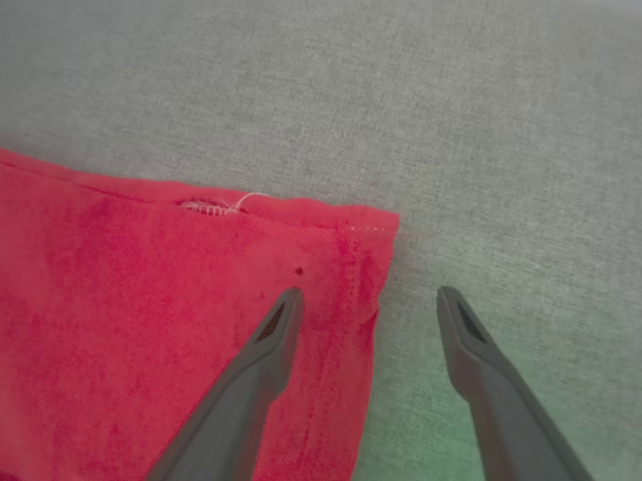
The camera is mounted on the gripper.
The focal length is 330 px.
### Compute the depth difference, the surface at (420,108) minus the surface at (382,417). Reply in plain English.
The distance from the camera to the surface at (420,108) minus the distance to the surface at (382,417) comes out to 3.0 cm.

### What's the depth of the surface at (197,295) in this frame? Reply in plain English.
The surface at (197,295) sits 12.8 cm from the camera.

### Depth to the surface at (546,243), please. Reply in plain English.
Relative to the camera, the surface at (546,243) sits at a depth of 11.9 cm.

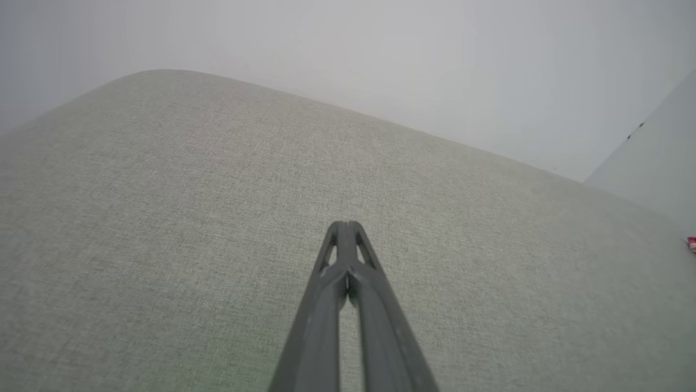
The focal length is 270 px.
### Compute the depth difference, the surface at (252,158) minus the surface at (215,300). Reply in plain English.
The distance from the camera to the surface at (252,158) minus the distance to the surface at (215,300) comes out to 9.9 cm.

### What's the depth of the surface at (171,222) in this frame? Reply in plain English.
The surface at (171,222) sits 18.4 cm from the camera.

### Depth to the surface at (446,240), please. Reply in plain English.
Relative to the camera, the surface at (446,240) sits at a depth of 22.9 cm.

